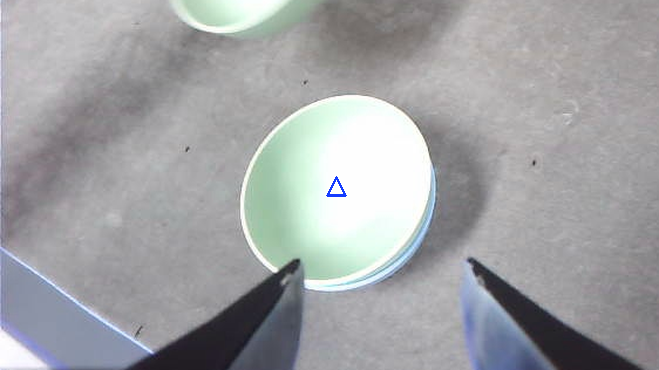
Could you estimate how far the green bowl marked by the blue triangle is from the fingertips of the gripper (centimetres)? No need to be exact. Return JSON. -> {"estimate_cm": 28}
